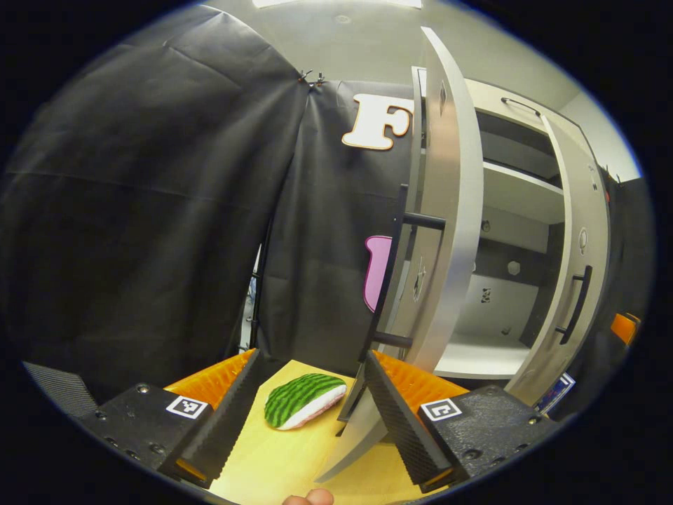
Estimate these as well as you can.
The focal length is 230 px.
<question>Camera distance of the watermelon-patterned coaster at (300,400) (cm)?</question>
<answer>Approximately 42.2 centimetres.</answer>
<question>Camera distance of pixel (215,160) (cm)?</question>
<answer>Approximately 44.0 centimetres.</answer>
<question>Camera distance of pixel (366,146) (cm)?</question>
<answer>Approximately 69.3 centimetres.</answer>
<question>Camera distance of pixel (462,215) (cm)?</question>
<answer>Approximately 10.8 centimetres.</answer>
